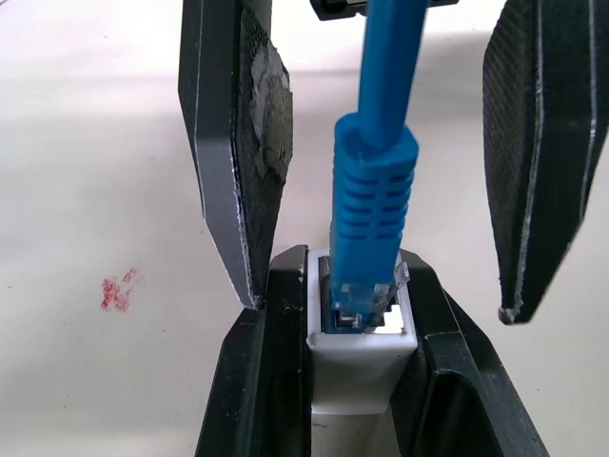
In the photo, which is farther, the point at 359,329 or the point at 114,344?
the point at 114,344

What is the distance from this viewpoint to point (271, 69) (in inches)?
2.74

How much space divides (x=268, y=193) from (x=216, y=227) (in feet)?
0.046

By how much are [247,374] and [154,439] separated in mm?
47

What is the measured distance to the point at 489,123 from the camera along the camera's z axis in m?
0.076

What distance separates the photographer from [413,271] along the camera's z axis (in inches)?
3.06

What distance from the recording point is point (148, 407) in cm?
9.2

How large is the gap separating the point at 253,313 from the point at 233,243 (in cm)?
1.5

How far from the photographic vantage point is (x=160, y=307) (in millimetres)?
108

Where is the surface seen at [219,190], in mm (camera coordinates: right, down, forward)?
(-13, -6, 59)

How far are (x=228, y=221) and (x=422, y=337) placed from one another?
0.038m

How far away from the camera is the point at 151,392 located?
0.094m

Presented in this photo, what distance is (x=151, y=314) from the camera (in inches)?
4.22

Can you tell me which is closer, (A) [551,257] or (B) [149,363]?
(A) [551,257]

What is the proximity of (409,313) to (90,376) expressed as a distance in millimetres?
84

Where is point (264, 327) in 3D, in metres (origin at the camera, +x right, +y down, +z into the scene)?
(-0.007, 0.017, 0.065)

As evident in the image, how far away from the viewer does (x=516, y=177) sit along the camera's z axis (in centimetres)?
6.0

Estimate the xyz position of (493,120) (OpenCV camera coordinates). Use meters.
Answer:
(0.037, -0.021, 0.073)

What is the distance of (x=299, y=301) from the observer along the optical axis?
0.228 feet

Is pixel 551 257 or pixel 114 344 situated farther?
pixel 114 344

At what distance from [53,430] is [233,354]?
0.063m
